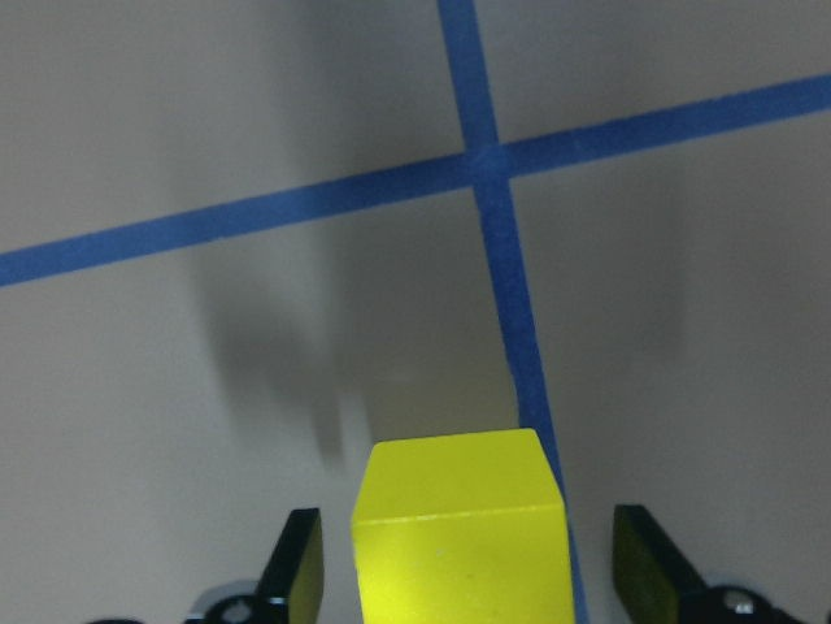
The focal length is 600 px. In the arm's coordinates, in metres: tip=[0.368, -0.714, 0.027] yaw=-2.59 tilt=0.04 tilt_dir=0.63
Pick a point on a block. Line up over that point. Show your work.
Block: pixel (460, 532)
Going straight down, the gripper lands at: (465, 530)
Error right in the picture ≈ -0.002 m
Error up in the picture ≈ 0.010 m
Picture right, in the arm's axes = (cos(yaw), sin(yaw)) = (cos(-2.59), sin(-2.59)) = (-0.852, -0.524)
Picture up, in the arm's axes = (-sin(yaw), cos(yaw)) = (0.524, -0.852)
Move = error right · picture right + error up · picture up = -0.002 · (-0.852, -0.524) + 0.010 · (0.524, -0.852) = (0.007, -0.007) m
Target = tip + move = (0.368, -0.714) + (0.007, -0.007) = (0.375, -0.721) m
Length of the move = √(0.007² + (-0.007)²) = 0.010 m
Lined up before the move (within 0.02 m)? 0.010 < 0.02, so yes
